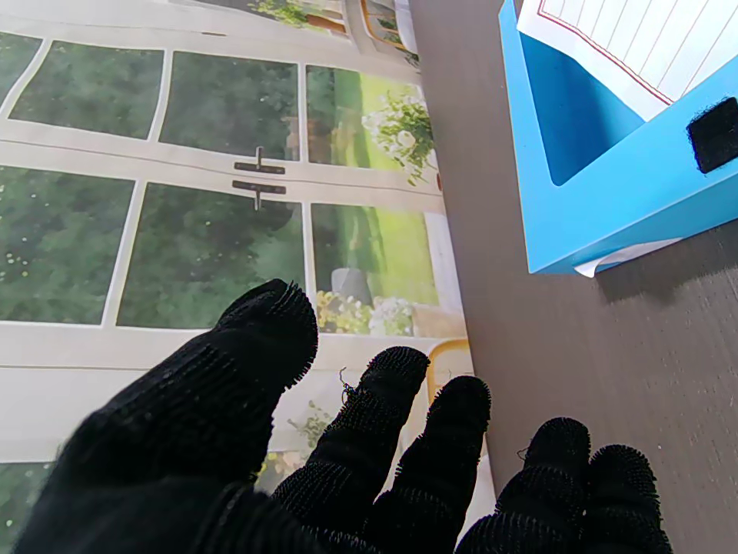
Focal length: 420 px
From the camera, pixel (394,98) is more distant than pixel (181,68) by 104 millimeters.
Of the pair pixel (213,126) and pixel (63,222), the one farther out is pixel (213,126).
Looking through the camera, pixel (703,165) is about 180 millimeters away.
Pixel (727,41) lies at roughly 216 millimeters from the camera.
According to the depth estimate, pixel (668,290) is 258 millimeters from the camera.
